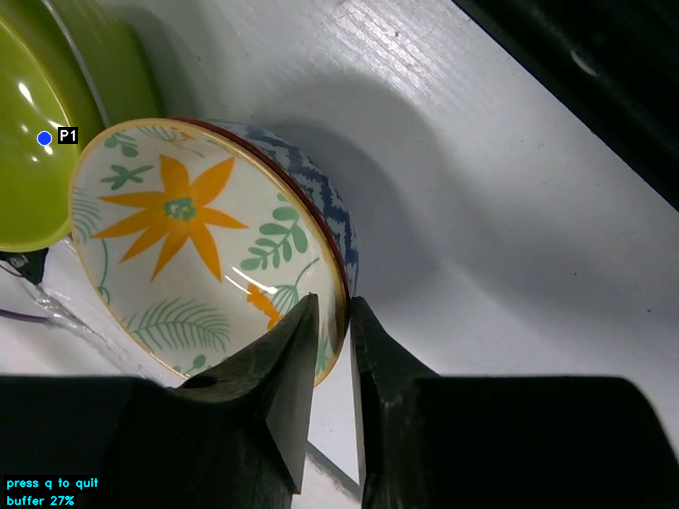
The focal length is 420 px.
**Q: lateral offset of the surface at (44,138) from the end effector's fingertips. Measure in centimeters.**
left 13.8 cm

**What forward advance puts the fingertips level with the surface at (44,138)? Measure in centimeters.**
8.3 cm

